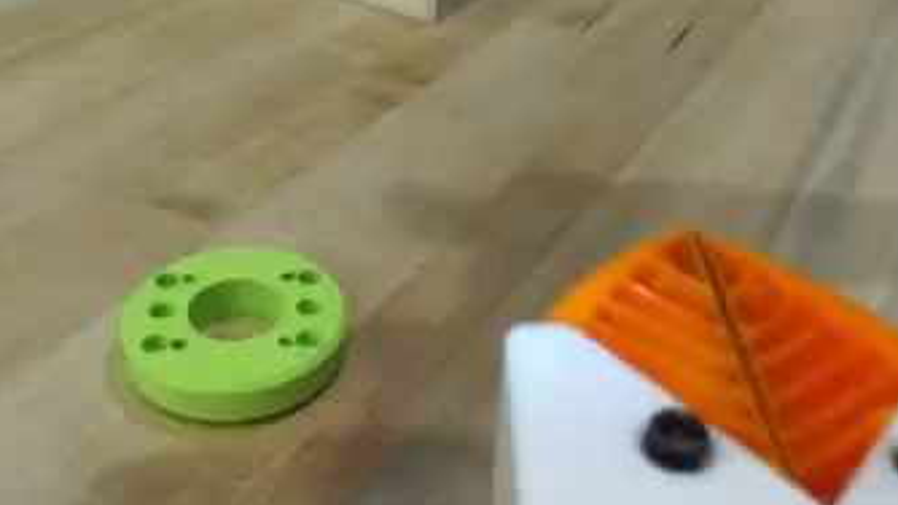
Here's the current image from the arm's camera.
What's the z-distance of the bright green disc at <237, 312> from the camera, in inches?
Maybe 16.1 in.
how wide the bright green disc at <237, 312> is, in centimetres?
About 8.5 cm.
